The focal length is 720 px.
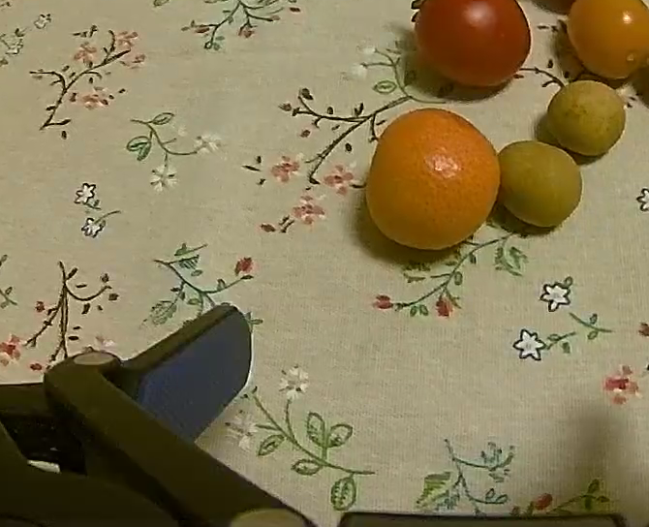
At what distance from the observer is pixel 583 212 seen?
0.728ft

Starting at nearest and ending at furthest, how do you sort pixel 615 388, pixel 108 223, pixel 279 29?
pixel 615 388, pixel 108 223, pixel 279 29

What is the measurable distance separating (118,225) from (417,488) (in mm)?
135

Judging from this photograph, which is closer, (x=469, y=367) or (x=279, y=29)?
(x=469, y=367)

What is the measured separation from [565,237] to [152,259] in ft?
0.448

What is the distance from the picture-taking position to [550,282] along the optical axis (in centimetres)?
21.4

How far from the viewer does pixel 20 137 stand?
0.277 m

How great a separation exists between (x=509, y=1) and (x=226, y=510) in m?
0.210

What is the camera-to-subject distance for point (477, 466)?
0.637ft

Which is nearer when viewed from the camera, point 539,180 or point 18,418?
point 18,418

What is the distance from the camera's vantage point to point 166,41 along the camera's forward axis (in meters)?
0.285

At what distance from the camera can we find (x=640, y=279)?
0.208m

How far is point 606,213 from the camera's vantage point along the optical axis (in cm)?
22.0

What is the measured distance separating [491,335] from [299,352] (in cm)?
5.8

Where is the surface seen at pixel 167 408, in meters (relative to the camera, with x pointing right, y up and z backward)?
(-0.027, -0.024, -0.118)

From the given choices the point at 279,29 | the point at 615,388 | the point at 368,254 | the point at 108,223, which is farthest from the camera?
the point at 279,29

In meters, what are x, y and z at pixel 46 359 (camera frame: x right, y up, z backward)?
(-0.095, -0.035, -0.233)

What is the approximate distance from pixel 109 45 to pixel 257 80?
0.074 m

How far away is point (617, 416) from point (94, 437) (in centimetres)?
15.5

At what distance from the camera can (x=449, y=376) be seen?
20.7 centimetres

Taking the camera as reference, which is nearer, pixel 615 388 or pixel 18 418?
pixel 18 418

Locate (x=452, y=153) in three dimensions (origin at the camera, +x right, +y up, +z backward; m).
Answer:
(0.036, 0.031, -0.199)

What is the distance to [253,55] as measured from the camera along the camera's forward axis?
0.897ft
